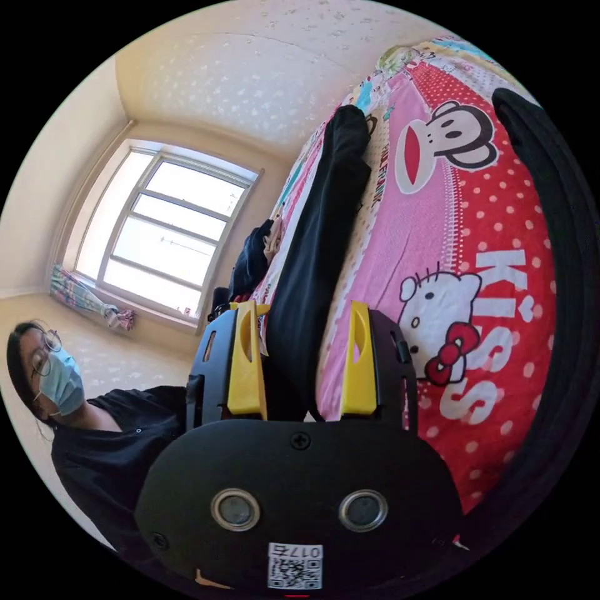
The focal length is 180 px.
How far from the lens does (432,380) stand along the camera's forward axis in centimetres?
7.9

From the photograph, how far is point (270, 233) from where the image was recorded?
0.68 metres

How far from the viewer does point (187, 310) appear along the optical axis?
1.45 m

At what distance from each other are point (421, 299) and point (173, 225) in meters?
2.00

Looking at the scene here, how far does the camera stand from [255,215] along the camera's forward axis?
57.89 inches

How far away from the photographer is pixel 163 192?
4.158 ft

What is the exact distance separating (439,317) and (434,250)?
0.170 ft

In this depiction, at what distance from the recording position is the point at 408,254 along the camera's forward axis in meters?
0.13

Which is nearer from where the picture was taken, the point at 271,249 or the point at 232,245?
the point at 271,249

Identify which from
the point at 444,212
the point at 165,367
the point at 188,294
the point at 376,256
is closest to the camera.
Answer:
the point at 444,212

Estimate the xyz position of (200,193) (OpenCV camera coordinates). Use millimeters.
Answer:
(-1044, -1180, 1432)

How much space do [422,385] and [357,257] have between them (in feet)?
0.50

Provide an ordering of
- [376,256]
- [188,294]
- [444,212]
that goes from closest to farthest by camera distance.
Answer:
[444,212]
[376,256]
[188,294]

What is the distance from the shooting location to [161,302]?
1408 mm

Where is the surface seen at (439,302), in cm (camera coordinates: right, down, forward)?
(8.8, -0.3, 9.1)

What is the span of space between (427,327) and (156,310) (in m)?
1.94

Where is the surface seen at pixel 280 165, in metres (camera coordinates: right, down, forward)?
(-0.210, -1.449, 1.456)

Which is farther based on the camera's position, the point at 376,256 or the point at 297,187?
the point at 297,187

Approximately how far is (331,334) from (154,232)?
202.2 cm

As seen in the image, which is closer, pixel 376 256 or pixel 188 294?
pixel 376 256

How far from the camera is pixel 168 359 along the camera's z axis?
121.7cm

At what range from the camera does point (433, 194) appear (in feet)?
0.37
